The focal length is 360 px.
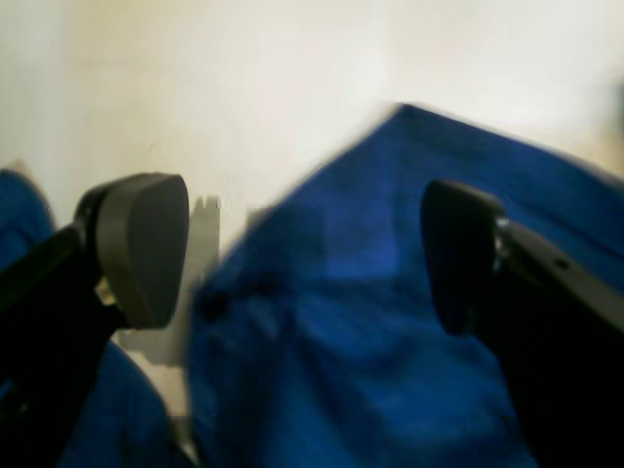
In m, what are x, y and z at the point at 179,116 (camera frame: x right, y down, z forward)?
(-0.067, -0.060, 0.179)

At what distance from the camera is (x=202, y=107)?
17.7 cm

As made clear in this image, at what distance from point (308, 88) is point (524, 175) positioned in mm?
106

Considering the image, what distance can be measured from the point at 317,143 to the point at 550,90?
0.332 ft

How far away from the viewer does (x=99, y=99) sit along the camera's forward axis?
186 mm

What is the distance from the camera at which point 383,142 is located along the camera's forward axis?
0.553 feet

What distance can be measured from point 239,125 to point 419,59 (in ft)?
0.290

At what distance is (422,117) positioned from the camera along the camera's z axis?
0.539 ft

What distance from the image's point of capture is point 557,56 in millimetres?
151

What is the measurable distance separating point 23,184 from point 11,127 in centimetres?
3.5

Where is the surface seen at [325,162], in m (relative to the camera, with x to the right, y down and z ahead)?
(0.007, -0.034, 0.171)

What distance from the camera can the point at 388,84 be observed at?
0.164 m

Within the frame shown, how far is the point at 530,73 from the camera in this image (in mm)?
153

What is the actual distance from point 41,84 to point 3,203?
2.73 inches

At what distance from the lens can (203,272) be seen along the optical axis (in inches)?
7.38

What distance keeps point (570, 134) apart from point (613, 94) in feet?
0.072

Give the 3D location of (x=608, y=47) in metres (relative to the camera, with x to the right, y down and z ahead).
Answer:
(0.122, -0.077, 0.149)

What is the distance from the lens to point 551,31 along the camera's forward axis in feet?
0.495
